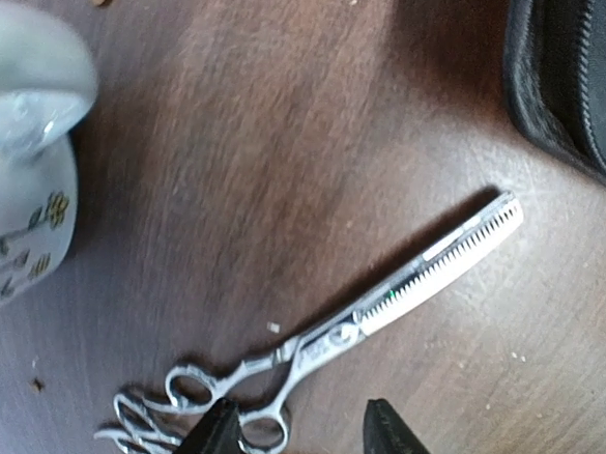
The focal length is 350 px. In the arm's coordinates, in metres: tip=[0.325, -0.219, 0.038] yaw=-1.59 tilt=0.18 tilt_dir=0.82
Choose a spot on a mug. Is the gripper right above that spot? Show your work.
Mug: at (27, 80)
Spot straight below the gripper: (312, 357)
Gap right in the picture ≈ -0.042 m
Gap up in the picture ≈ 0.090 m
Picture right, in the arm's axes = (cos(yaw), sin(yaw)) = (cos(-1.59), sin(-1.59)) = (-0.019, -1.000)
Picture up, in the arm's axes = (-sin(yaw), cos(yaw)) = (1.000, -0.019)
Move = gap right × picture right + gap up × picture up = -0.042 × (-0.019, -1.000) + 0.090 × (1.000, -0.019) = (0.091, 0.040) m
New position = tip + move = (0.325, -0.219) + (0.091, 0.040) = (0.416, -0.179) m
Distance to move = √(0.091² + 0.040²) = 0.099 m
Lined up (within 0.02 m)? 0.099 ≥ 0.02, so no
